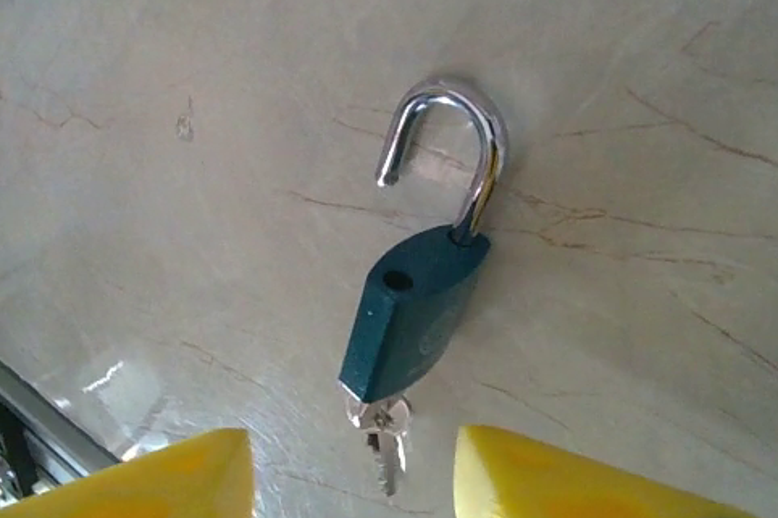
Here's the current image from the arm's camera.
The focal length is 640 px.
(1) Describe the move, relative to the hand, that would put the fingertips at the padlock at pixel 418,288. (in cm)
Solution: 1.0 cm right / 2.0 cm up / 1.6 cm forward
